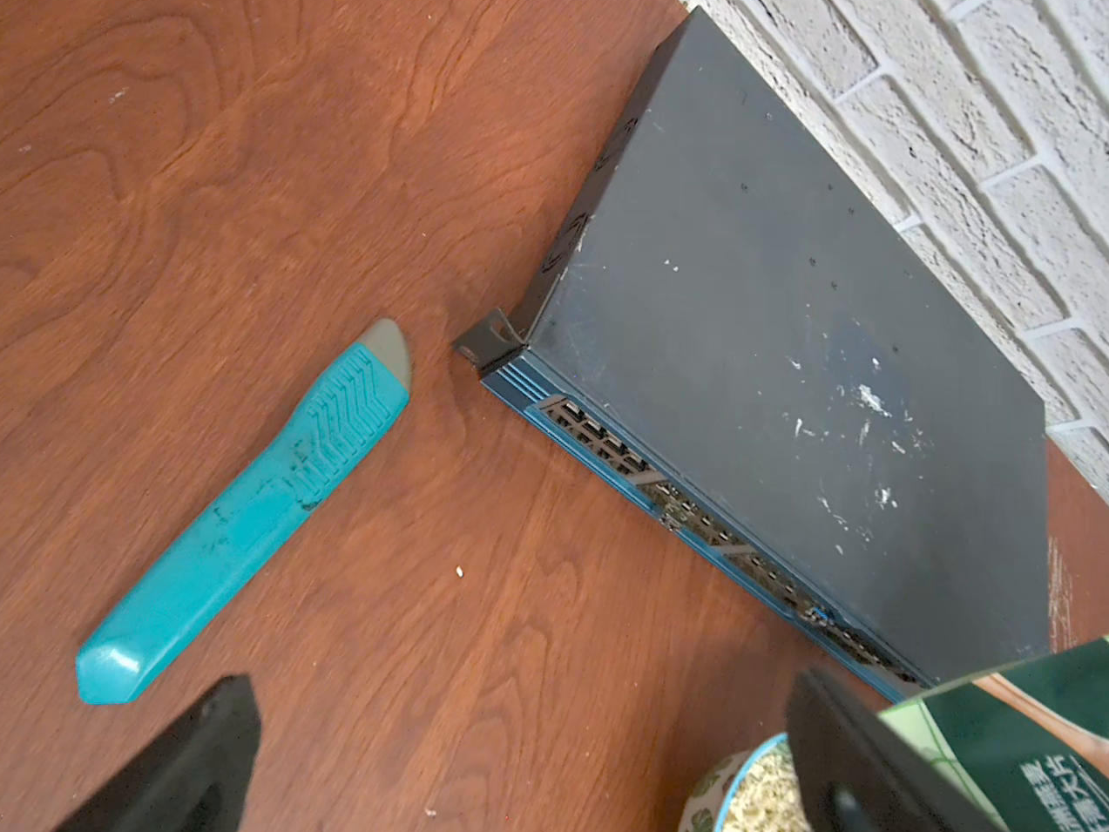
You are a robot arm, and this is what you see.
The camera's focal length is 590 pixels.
the teal cutter seen at x=351, y=405 aperture needed: 1.1 in.
the teal cutter seen at x=351, y=405 depth estimate: 9.5 in.
